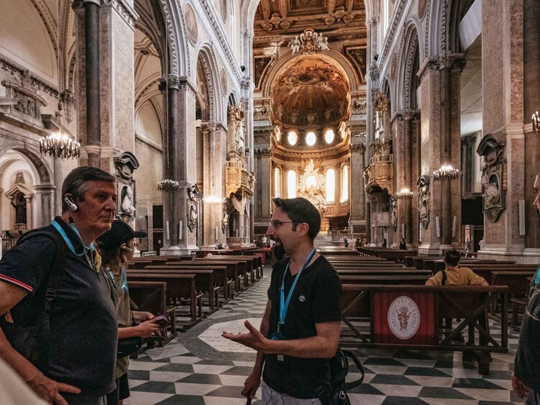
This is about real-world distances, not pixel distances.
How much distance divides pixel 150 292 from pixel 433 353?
13.4 feet

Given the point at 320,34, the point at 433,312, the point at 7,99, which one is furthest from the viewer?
the point at 320,34

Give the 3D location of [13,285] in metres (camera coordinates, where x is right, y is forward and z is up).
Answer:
(-0.91, 1.33, -0.29)

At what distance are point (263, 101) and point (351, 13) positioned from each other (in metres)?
9.91

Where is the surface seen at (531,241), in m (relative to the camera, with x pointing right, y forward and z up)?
(5.42, 7.77, -0.80)

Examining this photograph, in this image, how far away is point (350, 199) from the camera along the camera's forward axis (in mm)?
32875

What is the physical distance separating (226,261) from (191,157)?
20.2 feet

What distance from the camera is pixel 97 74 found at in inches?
356

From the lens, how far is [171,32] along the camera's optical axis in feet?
45.5

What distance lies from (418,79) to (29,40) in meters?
17.1

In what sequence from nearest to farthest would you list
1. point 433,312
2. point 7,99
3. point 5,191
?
1. point 433,312
2. point 7,99
3. point 5,191

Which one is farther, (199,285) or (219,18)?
(219,18)

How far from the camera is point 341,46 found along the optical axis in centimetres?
3103

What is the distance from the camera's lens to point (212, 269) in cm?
788

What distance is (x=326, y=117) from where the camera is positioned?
124 ft

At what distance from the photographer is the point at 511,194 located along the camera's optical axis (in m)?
7.91

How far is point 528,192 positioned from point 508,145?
1064 mm

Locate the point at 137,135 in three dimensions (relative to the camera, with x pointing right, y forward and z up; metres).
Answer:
(-9.05, 25.63, 4.60)

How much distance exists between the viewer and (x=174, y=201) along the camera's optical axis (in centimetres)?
1423

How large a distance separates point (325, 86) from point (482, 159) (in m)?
27.9

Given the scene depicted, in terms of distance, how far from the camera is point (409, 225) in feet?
53.7

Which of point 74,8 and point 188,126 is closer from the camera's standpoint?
point 74,8

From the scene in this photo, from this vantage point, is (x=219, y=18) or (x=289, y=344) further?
(x=219, y=18)
